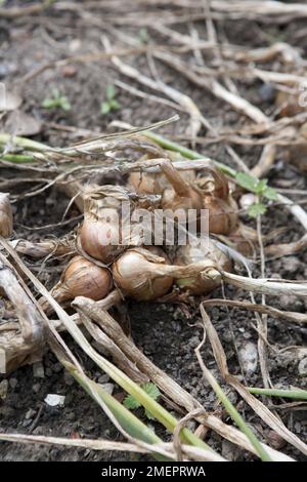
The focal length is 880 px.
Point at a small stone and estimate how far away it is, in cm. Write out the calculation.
Pixel: (249, 357)
Edges: (248, 343), (250, 372)
Apparent size = √((250 - 248)² + (372 - 343)²) = 29 px
Actual size ≈ 2.0 cm
Distance from the camera = focal length × actual size / apparent size = 880 × 2.0 / 29 = 60.7 cm
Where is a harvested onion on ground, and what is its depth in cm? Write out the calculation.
Pixel: (152, 274)
Edges: (113, 275), (216, 270)
Apparent size = √((216 - 113)² + (275 - 270)²) = 103 px
Actual size ≈ 6.6 cm
Distance from the camera = focal length × actual size / apparent size = 880 × 6.6 / 103 = 56.4 cm
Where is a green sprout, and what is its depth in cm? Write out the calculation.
Pixel: (258, 191)
Edges: (244, 172), (266, 208)
Apparent size = √((266 - 244)² + (208 - 172)²) = 42 px
Actual size ≈ 3.1 cm
Distance from the camera = focal length × actual size / apparent size = 880 × 3.1 / 42 = 65.0 cm
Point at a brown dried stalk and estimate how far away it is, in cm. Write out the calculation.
Pixel: (165, 379)
Edges: (75, 299), (288, 459)
Apparent size = √((288 - 75)² + (459 - 299)²) = 266 px
Actual size ≈ 16.7 cm
Distance from the camera = focal length × actual size / apparent size = 880 × 16.7 / 266 = 55.2 cm
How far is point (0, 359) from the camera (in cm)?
54.9
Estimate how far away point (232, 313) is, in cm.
60.4
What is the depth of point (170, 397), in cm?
55.3
